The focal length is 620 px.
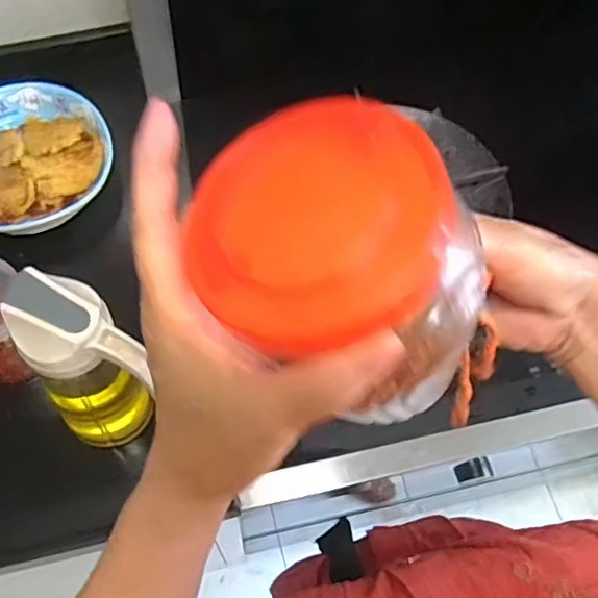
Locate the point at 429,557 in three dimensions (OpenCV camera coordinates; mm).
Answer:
(68, 138, 321)

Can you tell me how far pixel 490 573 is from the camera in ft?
0.959

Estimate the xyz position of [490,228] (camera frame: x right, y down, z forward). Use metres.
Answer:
(0.096, -0.033, 0.337)

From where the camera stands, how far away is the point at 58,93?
0.723 meters

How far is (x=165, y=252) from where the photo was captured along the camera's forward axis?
23.9 centimetres

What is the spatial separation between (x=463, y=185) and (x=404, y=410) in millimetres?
426

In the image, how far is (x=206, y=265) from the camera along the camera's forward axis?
225mm

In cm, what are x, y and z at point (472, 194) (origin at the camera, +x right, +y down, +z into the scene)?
(17.7, -10.4, 69.2)

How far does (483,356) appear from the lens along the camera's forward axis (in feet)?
1.189

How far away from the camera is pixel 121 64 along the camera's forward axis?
0.788m

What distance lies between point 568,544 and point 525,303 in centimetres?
12.7

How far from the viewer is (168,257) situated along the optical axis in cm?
23.9

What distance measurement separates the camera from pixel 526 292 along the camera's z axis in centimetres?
34.5

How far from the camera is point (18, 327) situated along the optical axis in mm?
404
